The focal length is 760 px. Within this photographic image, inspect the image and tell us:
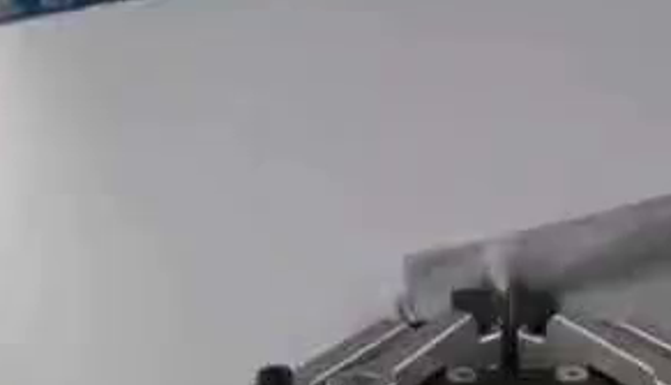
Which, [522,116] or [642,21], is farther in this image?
[642,21]

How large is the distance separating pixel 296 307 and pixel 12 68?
27.8 cm

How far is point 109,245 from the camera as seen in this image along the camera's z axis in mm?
319

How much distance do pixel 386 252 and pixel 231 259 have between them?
5.9 cm

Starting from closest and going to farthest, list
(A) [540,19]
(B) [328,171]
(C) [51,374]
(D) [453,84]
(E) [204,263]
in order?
(C) [51,374] < (E) [204,263] < (B) [328,171] < (D) [453,84] < (A) [540,19]

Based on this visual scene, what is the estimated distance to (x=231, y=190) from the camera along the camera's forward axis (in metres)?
0.34

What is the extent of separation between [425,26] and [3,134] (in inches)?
8.82

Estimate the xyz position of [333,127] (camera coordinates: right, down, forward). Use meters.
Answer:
(0.000, -0.031, 0.361)

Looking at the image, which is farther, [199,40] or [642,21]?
[199,40]

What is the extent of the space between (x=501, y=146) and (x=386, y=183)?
0.177 ft

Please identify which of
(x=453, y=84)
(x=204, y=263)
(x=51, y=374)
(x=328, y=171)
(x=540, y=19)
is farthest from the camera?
(x=540, y=19)

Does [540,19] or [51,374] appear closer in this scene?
[51,374]

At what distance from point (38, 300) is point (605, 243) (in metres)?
0.20

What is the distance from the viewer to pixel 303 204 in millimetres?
319

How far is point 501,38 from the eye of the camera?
0.41 metres

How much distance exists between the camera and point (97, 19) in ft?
1.64

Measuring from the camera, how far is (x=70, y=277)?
1.010ft

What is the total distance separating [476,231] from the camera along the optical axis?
11.30 inches

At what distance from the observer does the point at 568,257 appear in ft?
0.77

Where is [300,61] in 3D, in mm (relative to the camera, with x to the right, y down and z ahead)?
(-18, -72, 417)

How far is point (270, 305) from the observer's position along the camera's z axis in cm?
27.7

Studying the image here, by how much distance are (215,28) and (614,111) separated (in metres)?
0.25

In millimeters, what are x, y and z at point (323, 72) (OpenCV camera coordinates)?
(-5, -64, 404)
